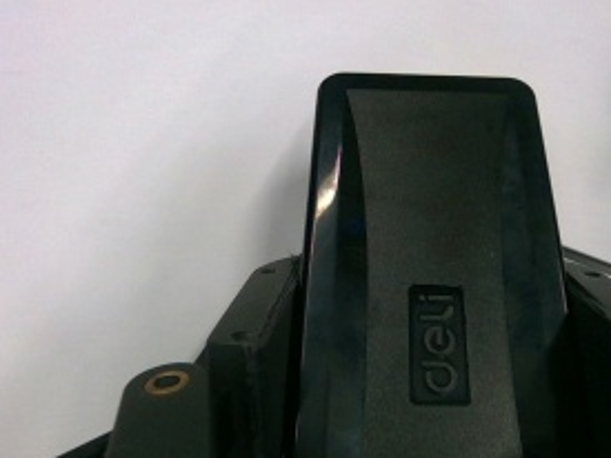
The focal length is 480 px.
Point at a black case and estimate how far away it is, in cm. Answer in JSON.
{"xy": [434, 321], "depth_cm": 7.8}
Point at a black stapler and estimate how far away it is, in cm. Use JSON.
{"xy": [427, 276], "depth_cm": 8.1}
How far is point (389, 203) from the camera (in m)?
0.09
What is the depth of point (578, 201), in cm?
14.0
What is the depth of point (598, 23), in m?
0.17
